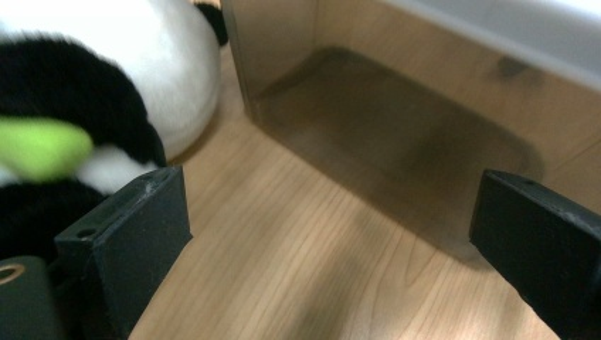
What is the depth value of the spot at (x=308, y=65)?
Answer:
About 14 cm
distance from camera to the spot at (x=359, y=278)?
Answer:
About 16 cm
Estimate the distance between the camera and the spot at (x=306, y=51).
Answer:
About 13 cm
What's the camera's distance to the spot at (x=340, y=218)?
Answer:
About 18 cm
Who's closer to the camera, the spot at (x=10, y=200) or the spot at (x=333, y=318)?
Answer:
The spot at (x=10, y=200)
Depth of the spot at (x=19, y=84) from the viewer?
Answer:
About 7 cm
